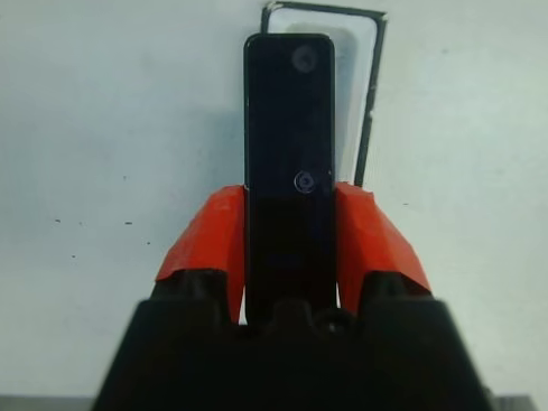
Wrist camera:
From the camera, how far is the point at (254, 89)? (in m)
0.111m
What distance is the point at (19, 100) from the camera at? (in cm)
17.6cm
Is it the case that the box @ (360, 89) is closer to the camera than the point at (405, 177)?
yes
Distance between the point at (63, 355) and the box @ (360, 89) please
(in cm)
20.9cm
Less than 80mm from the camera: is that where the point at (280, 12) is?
no
